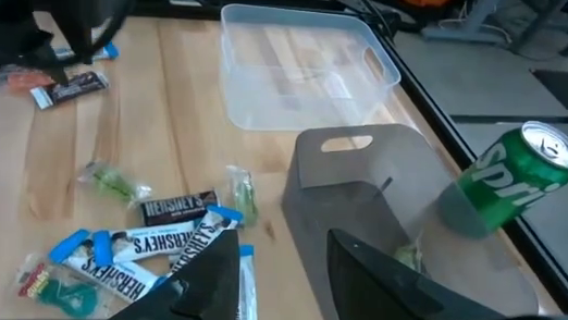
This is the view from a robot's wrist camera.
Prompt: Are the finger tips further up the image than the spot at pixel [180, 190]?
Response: No.

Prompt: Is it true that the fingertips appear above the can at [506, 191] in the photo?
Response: No.

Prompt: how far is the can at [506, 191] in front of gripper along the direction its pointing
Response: It's 20.2 cm.

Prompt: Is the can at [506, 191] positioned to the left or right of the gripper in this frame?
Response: Right, that's it.

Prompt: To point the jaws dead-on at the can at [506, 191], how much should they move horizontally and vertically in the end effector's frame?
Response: Shift 21.5 cm to the right and 5.9 cm down.

